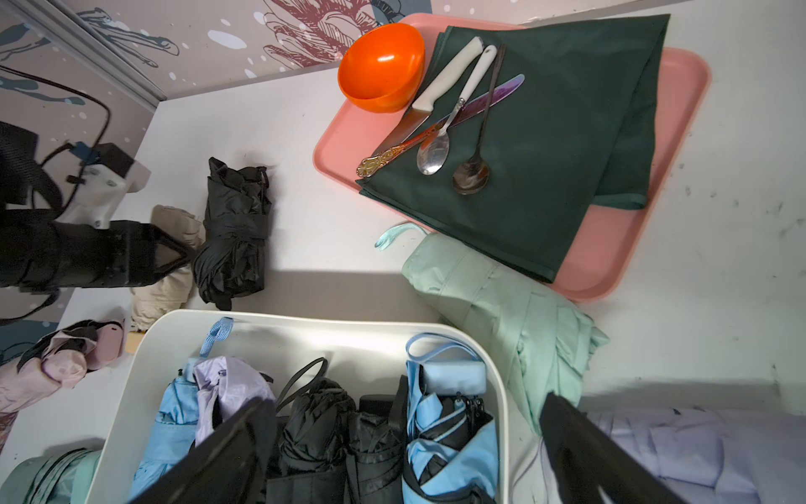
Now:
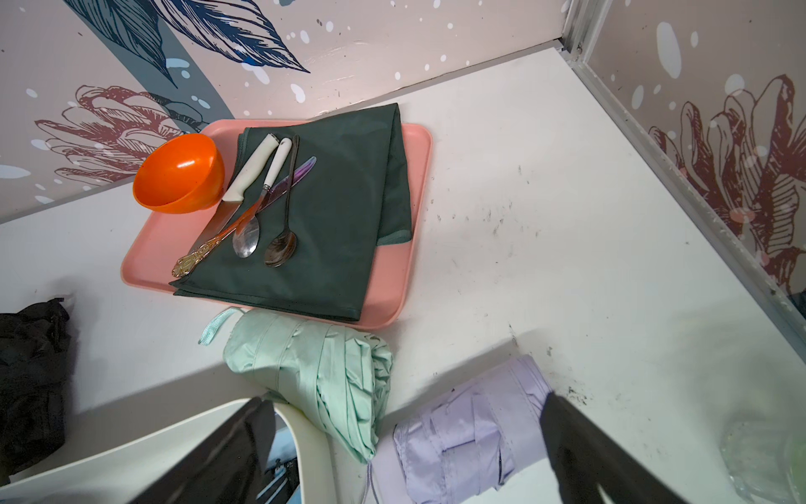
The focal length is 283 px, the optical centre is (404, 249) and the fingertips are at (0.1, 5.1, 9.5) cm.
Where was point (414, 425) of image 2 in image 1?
[619, 428]
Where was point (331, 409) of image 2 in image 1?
[529, 372]
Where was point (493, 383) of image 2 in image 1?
[755, 434]
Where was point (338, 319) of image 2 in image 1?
[526, 273]
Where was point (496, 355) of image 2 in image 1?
[740, 393]
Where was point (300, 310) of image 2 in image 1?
[482, 248]
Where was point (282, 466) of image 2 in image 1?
[462, 401]
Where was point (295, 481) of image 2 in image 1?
[476, 422]
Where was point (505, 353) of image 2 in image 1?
[756, 397]
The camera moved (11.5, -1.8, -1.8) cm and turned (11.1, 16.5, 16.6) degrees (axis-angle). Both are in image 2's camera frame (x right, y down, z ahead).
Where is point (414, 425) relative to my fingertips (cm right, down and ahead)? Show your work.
Match in image 1: (619, 428)
Lens distortion: small
With the camera's turn undone = (619, 428) rotated by (-11.1, -16.5, -16.6) degrees = (572, 414)
Shift in x = 572 - 414 = 158 px
Pixels from centre = 572 - 404 = 168 px
Depth = (focal length * move right - pixels from centre * move ahead) / shift = (283 * 11.5 - 168 * (-1.8)) / 158 = (3254.5 - (-302.4)) / 158 = 3556.9 / 158 = 22.5 cm
Right of the camera ≈ 0.8 cm
Down from the camera ≈ 13.1 cm
From the fingertips = (right, down, depth) - fingertips = (0.8, 13.1, 22.5) - (0.1, 5.1, 9.5) = (0.7, 8.0, 13.0) cm
Would the fingertips close on that exact spot? no
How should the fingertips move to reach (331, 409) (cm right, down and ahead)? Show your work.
Match in image 1: (529, 372)
Lens distortion: small
With the camera's turn undone = (529, 372) rotated by (-11.1, -16.5, -16.6) degrees = (485, 396)
Shift in x = 485 - 331 = 154 px
Pixels from centre = 485 - 404 = 81 px
Depth = (focal length * move right - pixels from centre * move ahead) / shift = (283 * 11.5 - 81 * (-1.8)) / 154 = (3254.5 - (-145.8)) / 154 = 3400.3 / 154 = 22.1 cm
Right of the camera ≈ -5.7 cm
Down from the camera ≈ 11.7 cm
From the fingertips = (right, down, depth) - fingertips = (-5.7, 11.7, 22.1) - (0.1, 5.1, 9.5) = (-5.8, 6.6, 12.6) cm
Would the fingertips close on that exact spot? no
